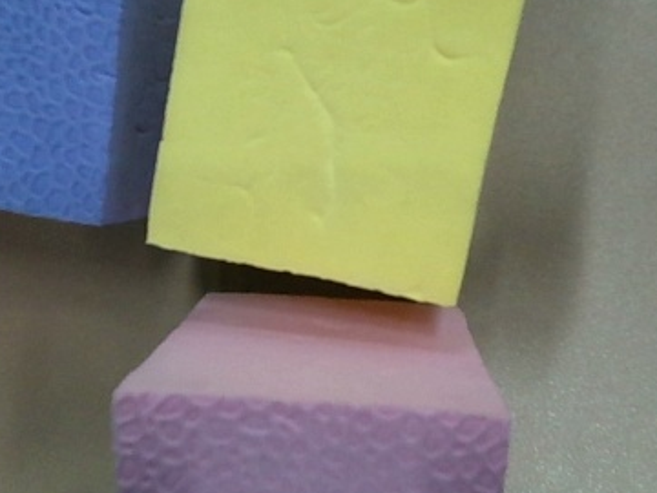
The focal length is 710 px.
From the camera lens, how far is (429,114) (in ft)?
0.40

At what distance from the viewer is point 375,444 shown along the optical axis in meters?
0.11

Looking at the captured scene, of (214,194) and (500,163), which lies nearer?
(214,194)

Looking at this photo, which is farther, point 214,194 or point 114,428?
point 214,194

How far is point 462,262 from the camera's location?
0.12 meters

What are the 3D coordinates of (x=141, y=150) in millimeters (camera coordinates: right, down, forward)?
(-39, -20, 147)

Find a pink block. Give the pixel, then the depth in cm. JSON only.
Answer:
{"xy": [312, 462], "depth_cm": 10.9}

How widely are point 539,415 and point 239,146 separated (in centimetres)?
11.0

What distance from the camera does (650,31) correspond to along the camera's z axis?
167mm

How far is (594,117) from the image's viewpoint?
17.2cm

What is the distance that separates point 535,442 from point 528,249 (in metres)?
0.05

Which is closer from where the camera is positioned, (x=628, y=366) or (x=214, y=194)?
(x=214, y=194)

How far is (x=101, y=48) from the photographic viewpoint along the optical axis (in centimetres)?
13.2

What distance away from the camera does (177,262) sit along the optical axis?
19.9 cm

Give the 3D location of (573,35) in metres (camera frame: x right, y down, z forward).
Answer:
(0.061, -0.053, 0.170)

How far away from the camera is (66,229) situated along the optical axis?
0.670 ft

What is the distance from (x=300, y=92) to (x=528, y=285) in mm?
88

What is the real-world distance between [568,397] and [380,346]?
0.248ft
